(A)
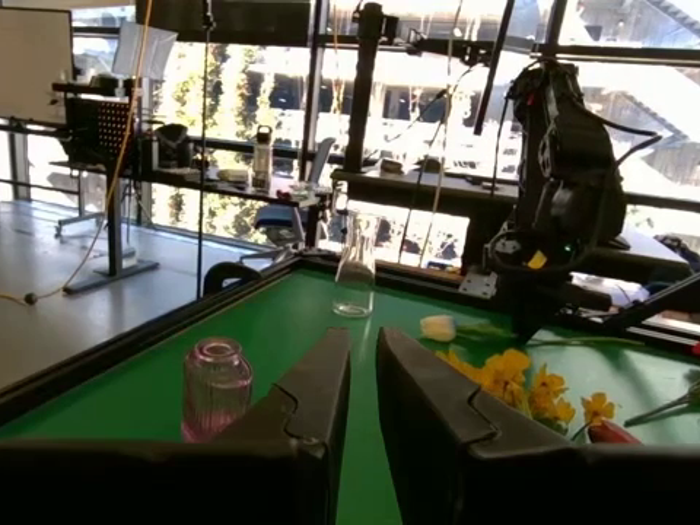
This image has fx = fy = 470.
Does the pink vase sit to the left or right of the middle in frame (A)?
left
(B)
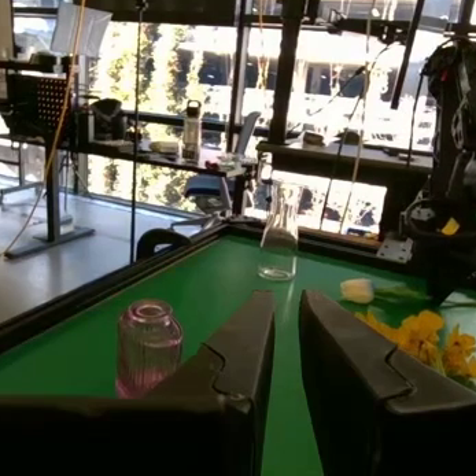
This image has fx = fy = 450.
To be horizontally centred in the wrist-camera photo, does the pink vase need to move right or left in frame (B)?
right
